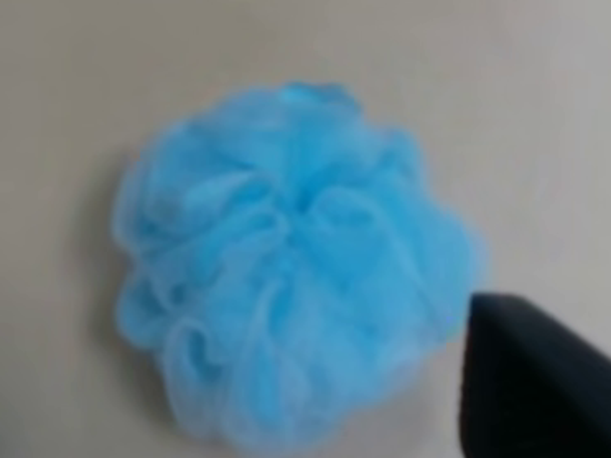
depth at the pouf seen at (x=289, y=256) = 13.7 inches
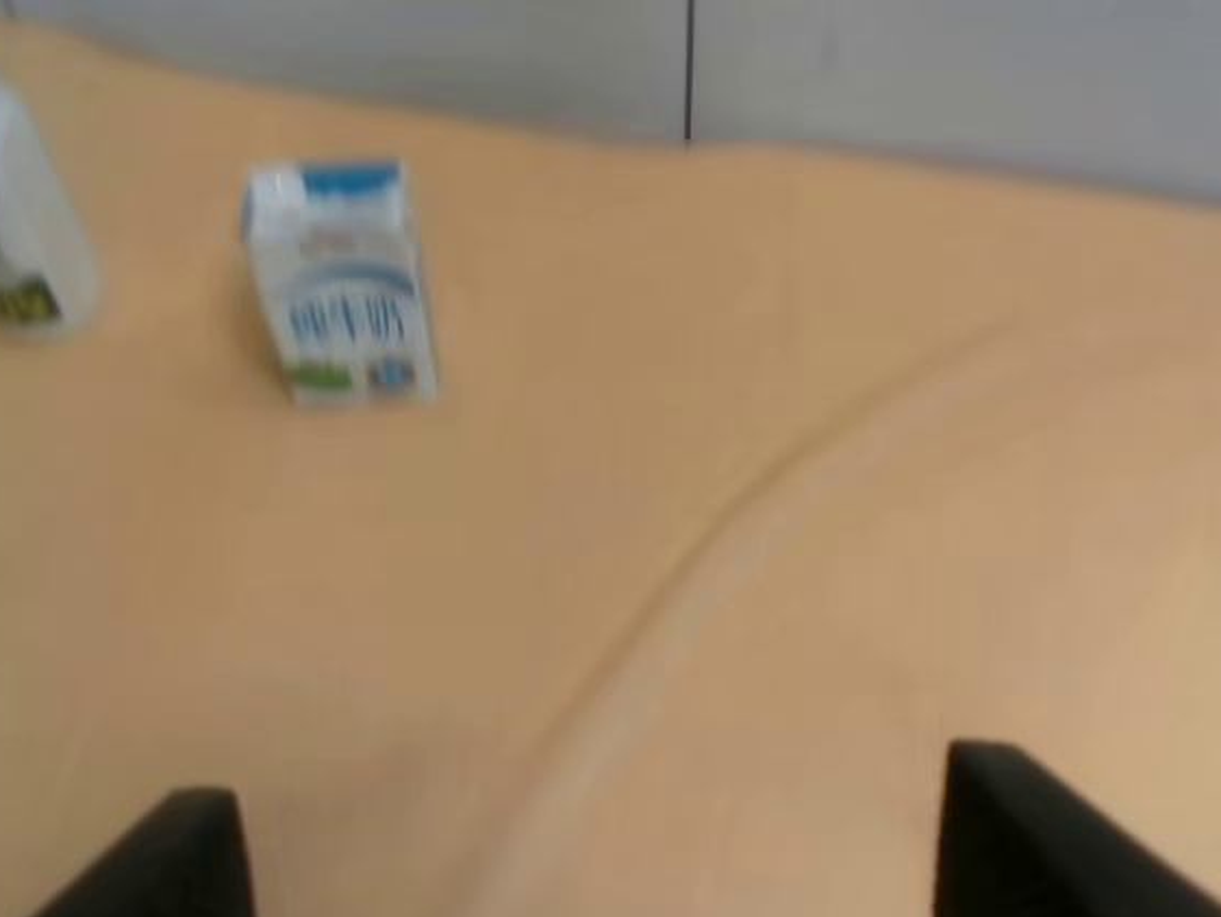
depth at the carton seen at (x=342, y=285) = 20.9 inches
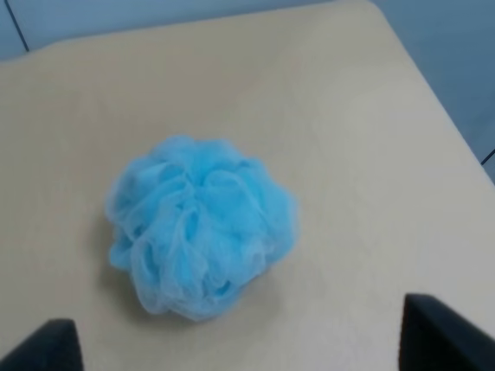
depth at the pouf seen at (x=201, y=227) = 13.9 inches
